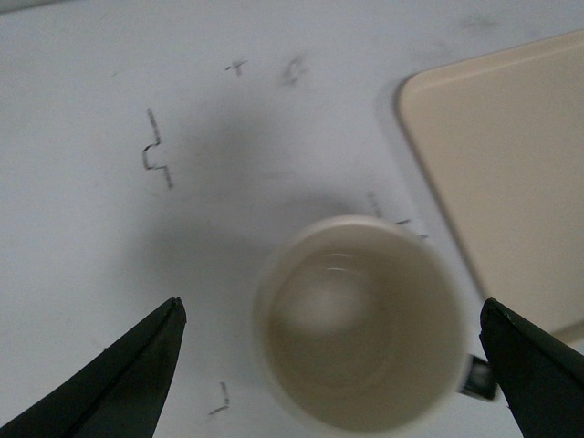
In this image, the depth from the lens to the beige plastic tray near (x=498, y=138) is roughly 27.9 centimetres.
